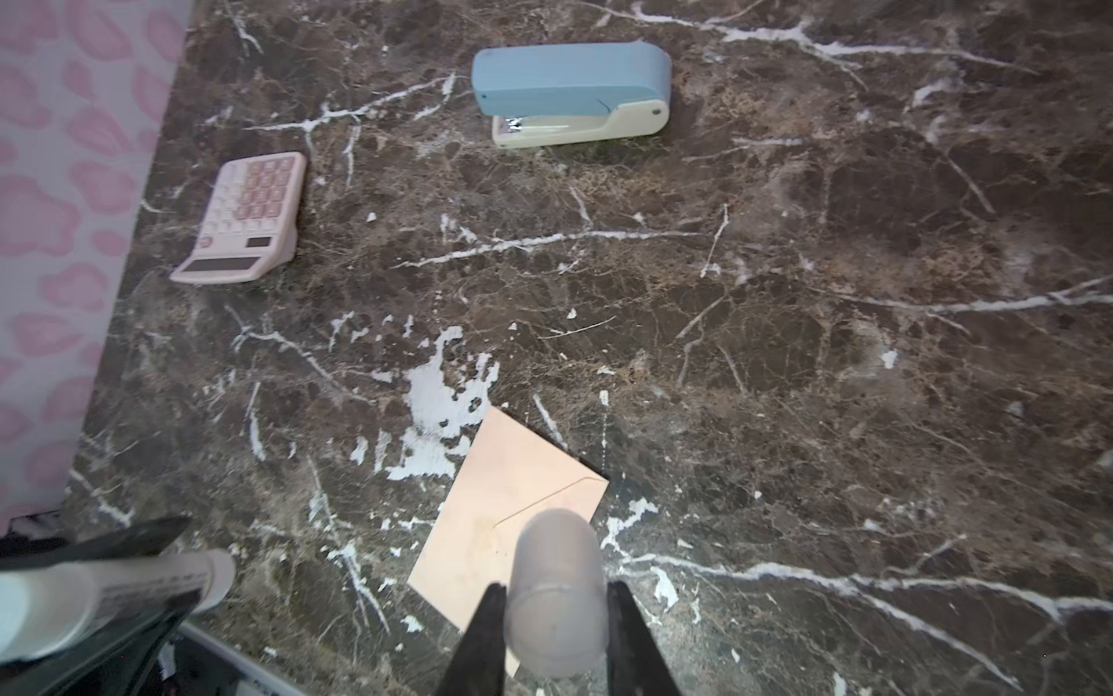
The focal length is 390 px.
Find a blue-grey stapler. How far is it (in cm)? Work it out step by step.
Position in the image: (562, 93)
Edge pixels: (476, 99), (670, 87)
Size in the image = sqrt((670 - 476)**2 + (99 - 87)**2) = 194 px
Real size ~ 14.4 cm
Depth = focal length * real size / size in the image = 390 * 14.4 / 194 = 28.9 cm
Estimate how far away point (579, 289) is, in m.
0.320
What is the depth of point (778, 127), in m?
0.291
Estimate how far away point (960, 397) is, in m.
0.242
